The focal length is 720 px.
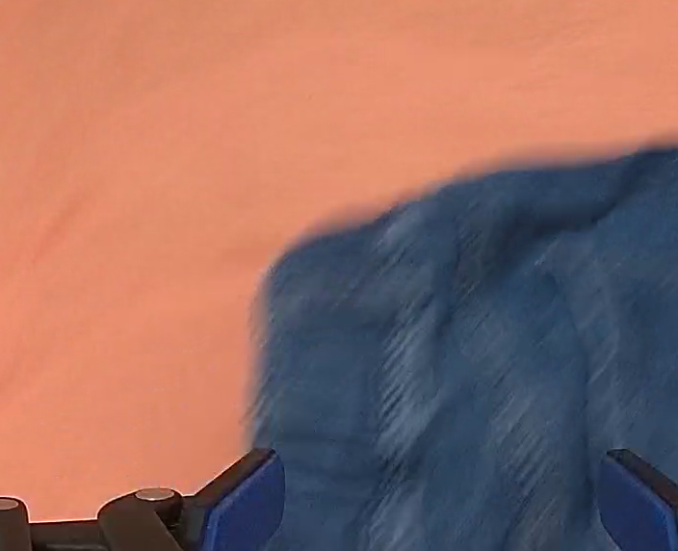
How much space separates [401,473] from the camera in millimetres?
258

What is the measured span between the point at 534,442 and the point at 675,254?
106 mm

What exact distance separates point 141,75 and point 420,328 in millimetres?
321

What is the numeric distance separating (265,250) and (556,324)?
0.155m

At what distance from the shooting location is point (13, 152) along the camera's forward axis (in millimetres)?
470

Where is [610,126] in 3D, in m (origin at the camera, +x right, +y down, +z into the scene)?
(0.155, -0.088, 0.392)

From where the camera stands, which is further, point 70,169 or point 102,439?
point 70,169

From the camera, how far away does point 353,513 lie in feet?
0.824

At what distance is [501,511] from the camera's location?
0.238 m

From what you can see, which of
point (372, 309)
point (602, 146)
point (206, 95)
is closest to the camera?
point (372, 309)

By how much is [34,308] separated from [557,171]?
279 millimetres

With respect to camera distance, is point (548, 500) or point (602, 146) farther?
point (602, 146)

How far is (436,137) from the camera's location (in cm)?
40.6

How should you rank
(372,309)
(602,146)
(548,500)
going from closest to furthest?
(548,500) < (372,309) < (602,146)

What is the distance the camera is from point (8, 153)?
1.538 ft

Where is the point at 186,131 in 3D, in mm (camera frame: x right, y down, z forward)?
(-98, -91, 448)

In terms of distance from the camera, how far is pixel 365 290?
0.318 m

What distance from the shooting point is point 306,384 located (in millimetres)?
294

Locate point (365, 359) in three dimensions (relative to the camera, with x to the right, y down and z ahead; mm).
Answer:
(11, 34, 295)

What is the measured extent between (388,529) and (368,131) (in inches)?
9.67

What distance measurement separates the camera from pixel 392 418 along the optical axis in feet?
0.899

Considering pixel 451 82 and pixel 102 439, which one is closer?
pixel 102 439

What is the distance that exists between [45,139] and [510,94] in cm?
31.5
